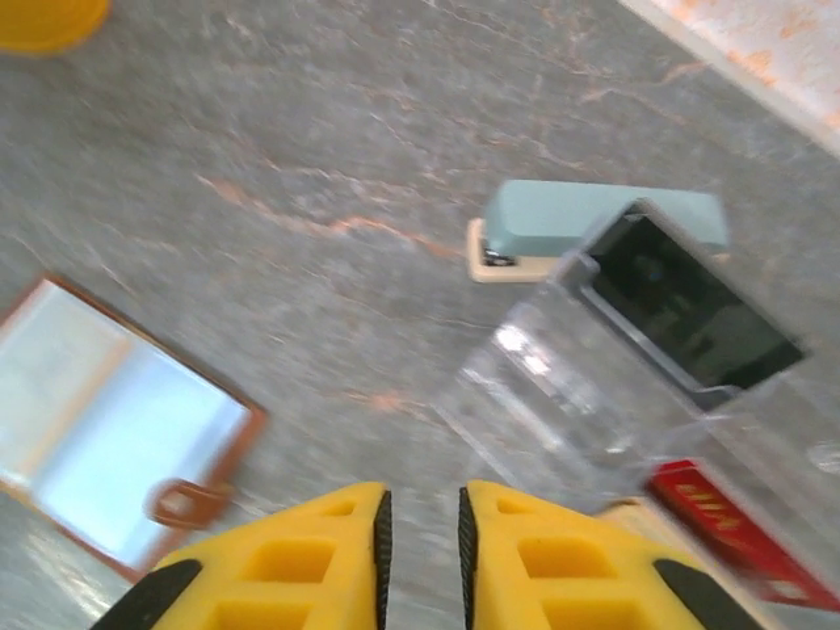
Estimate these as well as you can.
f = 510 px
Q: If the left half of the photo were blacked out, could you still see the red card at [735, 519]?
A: yes
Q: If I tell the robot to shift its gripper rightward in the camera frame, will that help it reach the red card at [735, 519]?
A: yes
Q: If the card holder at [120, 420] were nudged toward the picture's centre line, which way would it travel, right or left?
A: right
